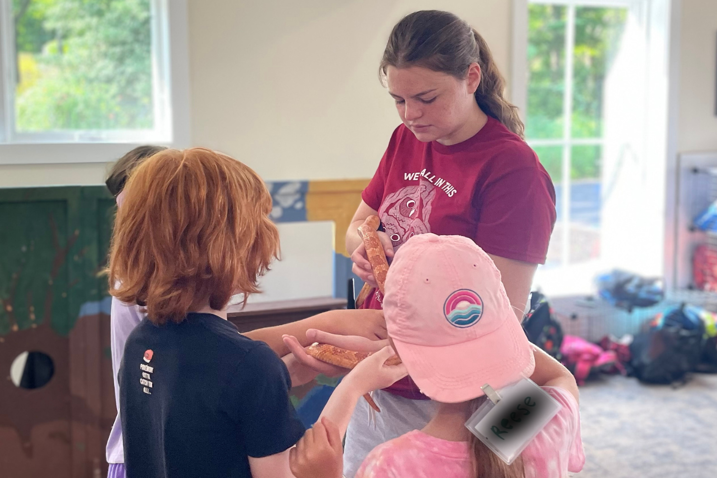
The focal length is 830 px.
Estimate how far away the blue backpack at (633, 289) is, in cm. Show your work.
Edges: (593, 281), (663, 298)
Physical size ≈ 37.5 cm
Size in the image = √((663 - 593)² + (298 - 281)²) = 72 px
Depth = focal length · physical size / size in the image = 830 · 37.5 / 72 = 432.3 cm
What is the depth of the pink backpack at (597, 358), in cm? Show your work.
Edges: (562, 362), (621, 362)
Physical size ≈ 30.2 cm
Size in the image = 621 - 562 = 59 px
Depth = focal length · physical size / size in the image = 830 · 30.2 / 59 = 424.8 cm
